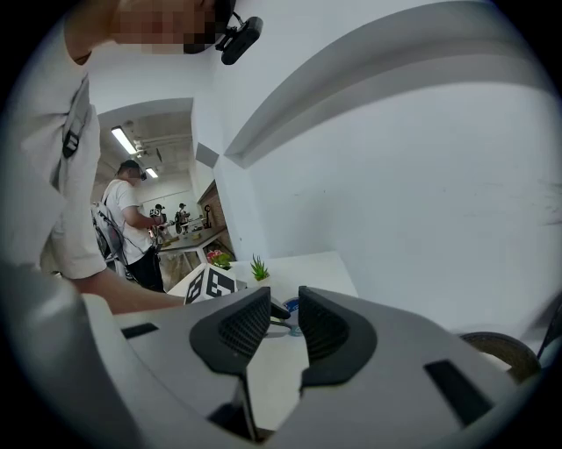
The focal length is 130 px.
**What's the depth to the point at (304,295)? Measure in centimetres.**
approximately 9.6 cm

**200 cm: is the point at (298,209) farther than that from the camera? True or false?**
false

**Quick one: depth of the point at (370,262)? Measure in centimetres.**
approximately 47.6 cm

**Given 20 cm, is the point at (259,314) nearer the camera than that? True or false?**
true

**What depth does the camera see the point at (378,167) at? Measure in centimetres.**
approximately 36.0 cm

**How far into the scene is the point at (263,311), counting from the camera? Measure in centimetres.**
approximately 9.5 cm

